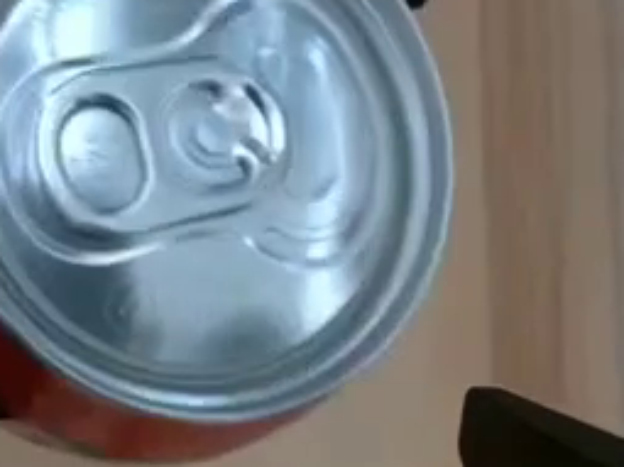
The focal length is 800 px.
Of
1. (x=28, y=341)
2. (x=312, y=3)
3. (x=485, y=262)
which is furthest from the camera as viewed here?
(x=485, y=262)

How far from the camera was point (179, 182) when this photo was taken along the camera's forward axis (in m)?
0.088

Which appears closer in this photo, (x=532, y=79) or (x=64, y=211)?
(x=64, y=211)

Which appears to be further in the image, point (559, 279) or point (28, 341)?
point (559, 279)

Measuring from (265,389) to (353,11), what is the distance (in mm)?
47

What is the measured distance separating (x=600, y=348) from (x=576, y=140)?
65mm

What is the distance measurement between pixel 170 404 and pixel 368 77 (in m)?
0.046

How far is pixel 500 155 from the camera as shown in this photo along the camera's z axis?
0.845ft

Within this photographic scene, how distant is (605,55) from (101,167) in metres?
0.236

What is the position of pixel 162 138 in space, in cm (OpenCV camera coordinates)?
(-1.7, -1.1, 8.8)

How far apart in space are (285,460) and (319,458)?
1.0 cm

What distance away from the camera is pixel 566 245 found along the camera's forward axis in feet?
0.866

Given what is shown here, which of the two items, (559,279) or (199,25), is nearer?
(199,25)

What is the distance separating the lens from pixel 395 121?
0.102 meters

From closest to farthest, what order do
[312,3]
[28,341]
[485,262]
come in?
[28,341]
[312,3]
[485,262]

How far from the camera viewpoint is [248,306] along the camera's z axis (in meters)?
0.091

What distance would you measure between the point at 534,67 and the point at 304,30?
185 millimetres

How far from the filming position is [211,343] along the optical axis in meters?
0.088

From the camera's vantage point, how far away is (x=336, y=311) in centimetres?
9.5

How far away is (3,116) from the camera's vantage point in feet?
0.266

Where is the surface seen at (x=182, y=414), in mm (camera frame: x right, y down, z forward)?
(-14, 20, 85)

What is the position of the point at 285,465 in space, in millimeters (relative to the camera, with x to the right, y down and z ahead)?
(-7, 61, 208)

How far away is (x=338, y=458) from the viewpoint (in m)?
0.216
